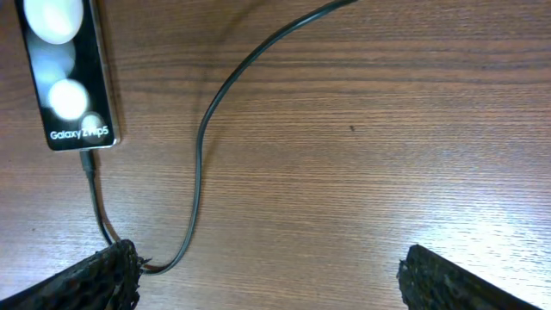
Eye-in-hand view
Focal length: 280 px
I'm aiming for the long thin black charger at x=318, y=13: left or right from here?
Right.

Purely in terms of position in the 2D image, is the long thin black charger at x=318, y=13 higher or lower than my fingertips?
Higher.

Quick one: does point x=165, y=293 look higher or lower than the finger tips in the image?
Lower.

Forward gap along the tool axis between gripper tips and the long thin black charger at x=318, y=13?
14.2 cm.

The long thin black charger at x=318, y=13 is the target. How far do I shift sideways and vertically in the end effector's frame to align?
3.1 cm right and 8.0 cm up.

